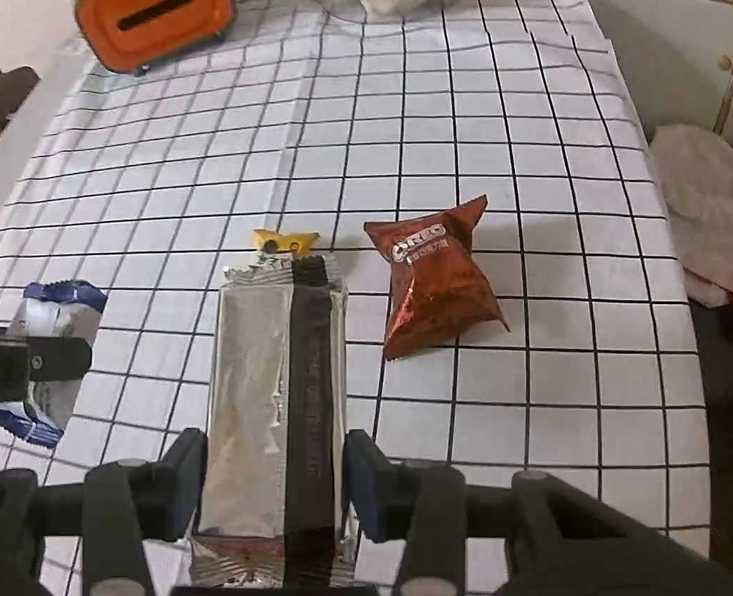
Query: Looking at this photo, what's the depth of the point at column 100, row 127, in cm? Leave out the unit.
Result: 54.7
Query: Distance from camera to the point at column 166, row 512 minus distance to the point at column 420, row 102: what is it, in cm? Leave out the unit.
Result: -39.0
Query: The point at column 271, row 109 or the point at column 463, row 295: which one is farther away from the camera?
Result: point at column 271, row 109
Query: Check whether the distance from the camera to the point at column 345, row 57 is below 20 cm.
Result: No
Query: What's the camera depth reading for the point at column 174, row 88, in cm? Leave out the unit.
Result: 56.2
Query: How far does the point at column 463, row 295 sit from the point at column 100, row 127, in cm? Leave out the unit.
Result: 48.0
